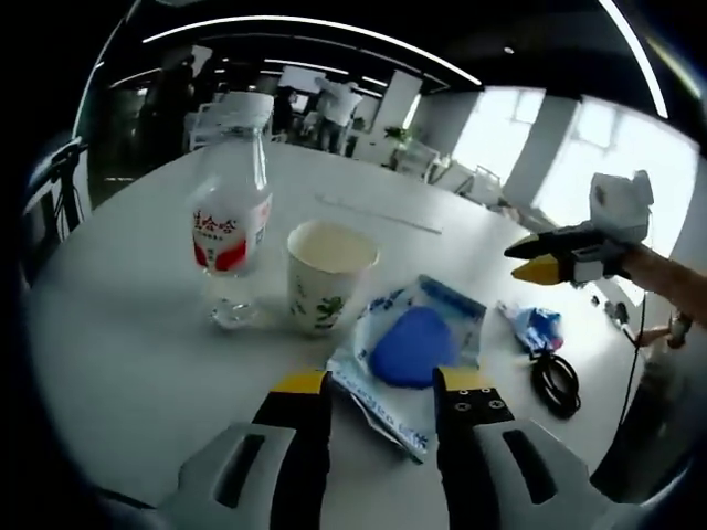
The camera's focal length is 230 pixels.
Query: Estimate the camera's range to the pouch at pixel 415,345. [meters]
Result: 0.216 meters
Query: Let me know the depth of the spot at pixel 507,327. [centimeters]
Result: 31.2 centimeters
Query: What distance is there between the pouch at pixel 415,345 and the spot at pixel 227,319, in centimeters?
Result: 17.6 centimeters
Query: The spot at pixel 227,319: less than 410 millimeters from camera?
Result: Yes
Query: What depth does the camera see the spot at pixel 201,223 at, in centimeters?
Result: 11.0 centimeters
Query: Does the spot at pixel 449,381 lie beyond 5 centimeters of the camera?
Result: Yes
